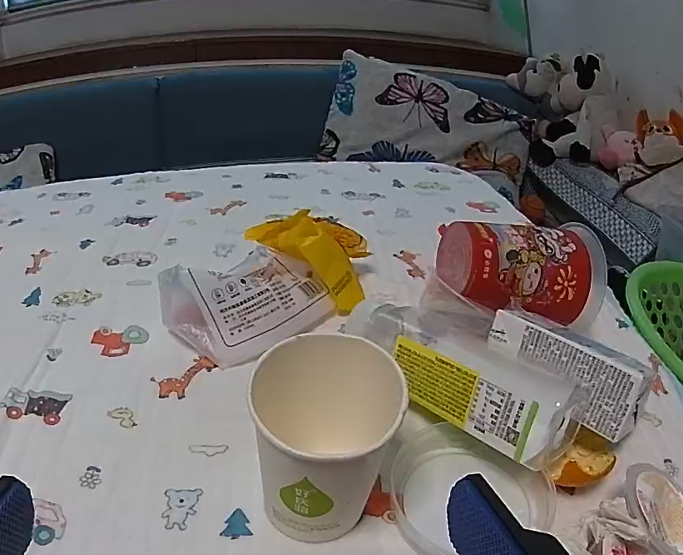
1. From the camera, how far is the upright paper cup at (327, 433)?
roughly 240 millimetres
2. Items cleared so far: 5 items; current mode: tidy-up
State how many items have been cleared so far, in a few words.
5 items
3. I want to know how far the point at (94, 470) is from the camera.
roughly 245 millimetres
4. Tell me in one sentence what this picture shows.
It shows empty packaging and a paper cup scattered on a white cloth with a childlike print, in front of a blue padded bench.
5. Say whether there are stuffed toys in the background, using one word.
Yes
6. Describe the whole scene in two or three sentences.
A surface covered with a white cloth printed with cartoon animals, vehicles and trees holds a paper cup, a clear plastic bottle, a red container lying on its side, and various wrappers and packaging. Behind it is a blue padded bench with a butterfly-print pillow. Stuffed toys are piled in the corner at the right, near a green plastic basket.
